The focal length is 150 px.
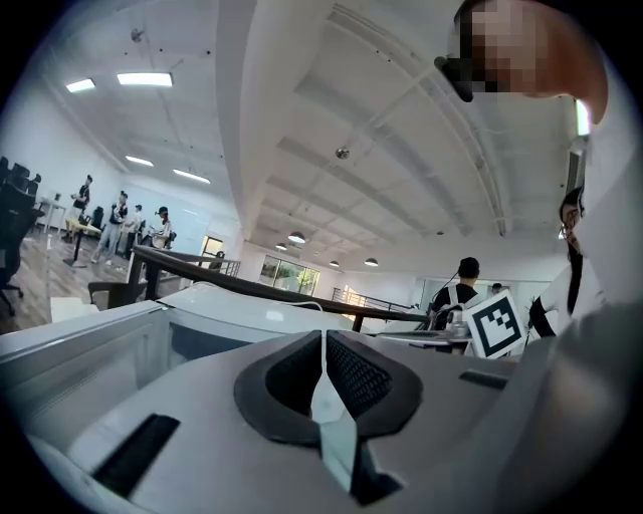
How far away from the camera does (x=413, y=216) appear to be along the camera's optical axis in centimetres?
451.0

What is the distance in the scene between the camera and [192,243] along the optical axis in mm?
4187

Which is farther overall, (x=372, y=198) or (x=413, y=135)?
(x=372, y=198)

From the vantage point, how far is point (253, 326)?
0.265 meters

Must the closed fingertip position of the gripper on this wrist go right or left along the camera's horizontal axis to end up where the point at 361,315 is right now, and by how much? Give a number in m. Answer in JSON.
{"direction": "right", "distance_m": 0.293}

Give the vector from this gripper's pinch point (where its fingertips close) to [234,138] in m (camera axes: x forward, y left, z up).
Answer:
(0.988, 0.853, 1.179)

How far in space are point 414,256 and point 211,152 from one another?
24.978 ft

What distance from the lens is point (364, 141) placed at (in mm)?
2494

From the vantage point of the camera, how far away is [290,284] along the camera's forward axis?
20.649ft

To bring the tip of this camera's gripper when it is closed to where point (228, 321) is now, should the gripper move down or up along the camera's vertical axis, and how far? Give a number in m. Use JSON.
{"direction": "down", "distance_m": 0.069}

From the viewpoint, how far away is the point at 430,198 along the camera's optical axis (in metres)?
3.437

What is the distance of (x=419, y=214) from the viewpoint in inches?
169.19

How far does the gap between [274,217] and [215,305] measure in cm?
678.2

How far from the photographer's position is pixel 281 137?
2.767 meters

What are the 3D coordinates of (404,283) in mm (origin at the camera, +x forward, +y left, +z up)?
(5803, -3326, -1121)

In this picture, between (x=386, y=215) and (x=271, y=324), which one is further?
(x=386, y=215)

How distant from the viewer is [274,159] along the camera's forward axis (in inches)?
140.13

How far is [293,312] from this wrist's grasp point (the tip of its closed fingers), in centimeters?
39.7

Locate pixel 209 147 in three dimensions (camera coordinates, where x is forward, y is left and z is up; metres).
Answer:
(3.017, 3.117, 2.995)

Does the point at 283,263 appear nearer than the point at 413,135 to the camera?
No

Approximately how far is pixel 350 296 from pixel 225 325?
6397 mm

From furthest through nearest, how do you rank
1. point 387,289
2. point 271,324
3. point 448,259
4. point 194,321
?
point 387,289, point 448,259, point 271,324, point 194,321

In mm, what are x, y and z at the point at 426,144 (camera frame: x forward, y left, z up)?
(2057, -1852, 2039)

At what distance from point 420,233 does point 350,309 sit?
536.2 centimetres

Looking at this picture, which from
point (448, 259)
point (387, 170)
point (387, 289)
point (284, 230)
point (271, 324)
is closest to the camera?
point (271, 324)

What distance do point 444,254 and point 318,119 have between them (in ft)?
18.311

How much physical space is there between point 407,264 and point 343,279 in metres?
2.751
